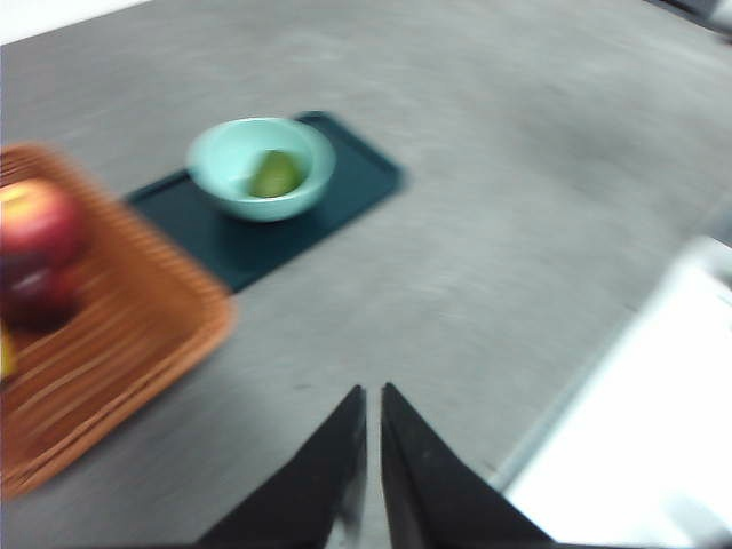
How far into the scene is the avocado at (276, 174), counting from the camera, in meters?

0.511 m

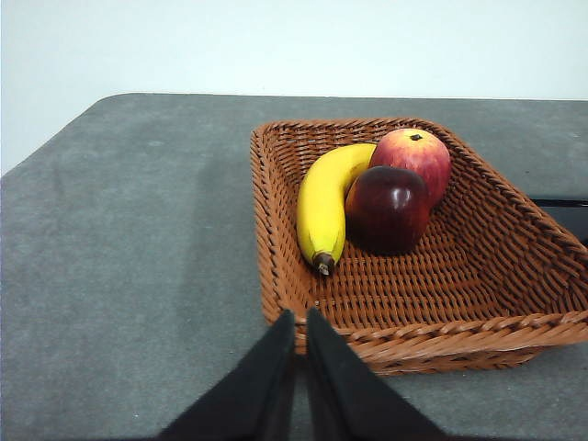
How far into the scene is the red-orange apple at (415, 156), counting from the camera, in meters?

0.337 m

